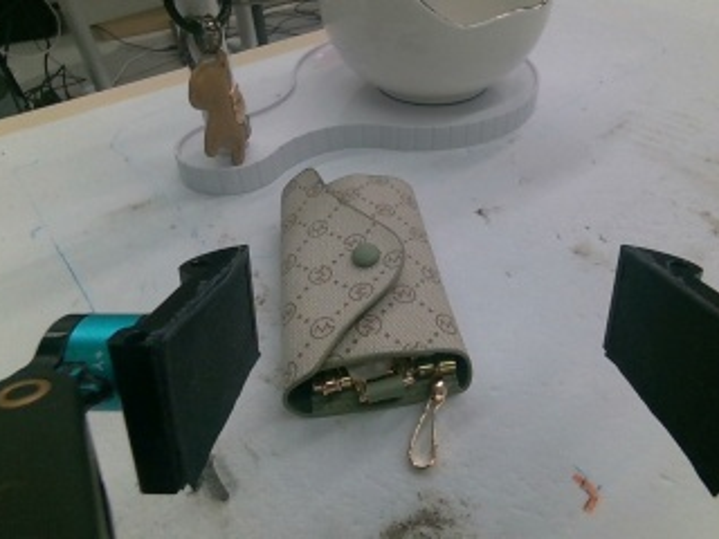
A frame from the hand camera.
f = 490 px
Where along the depth axis is the beige patterned key pouch at pixel <362, 297>, counting from the camera? Reply in plain English.
Answer: It's 16.4cm away.
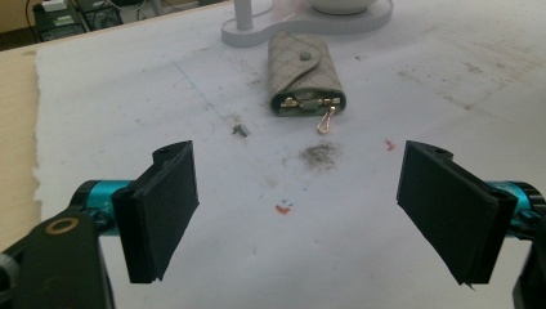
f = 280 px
Where along the depth axis is the beige key pouch at pixel <305, 77>, counting from the camera? Reply in plain English.
Answer: It's 23.0cm away.
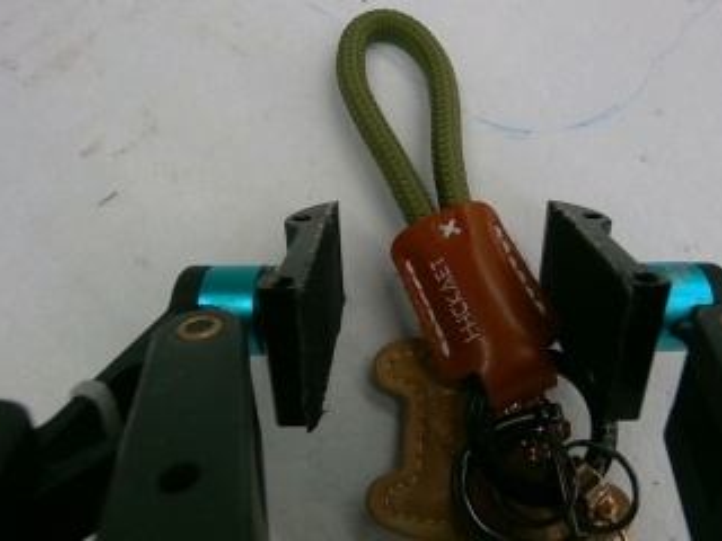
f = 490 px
Where along the depth axis is the light keychain at pixel <472, 305>, counting from the camera? Reply in plain English.
Answer: It's 8.8cm away.
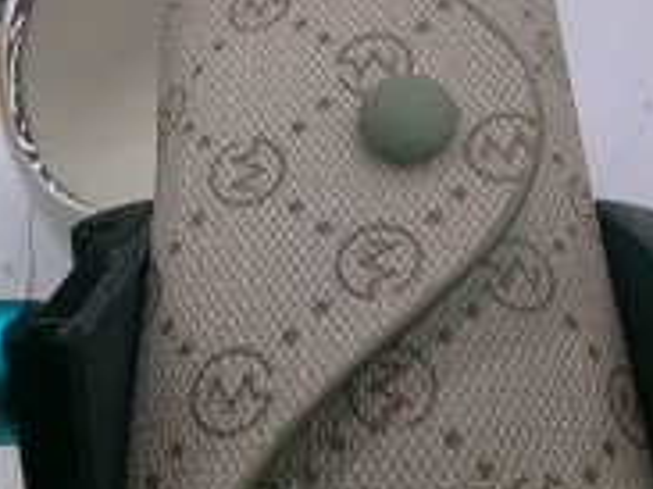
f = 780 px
Where along the depth axis is the monogrammed key pouch at pixel <365, 251>, counting from the camera? Reply in plain English.
Answer: It's 7.9cm away.
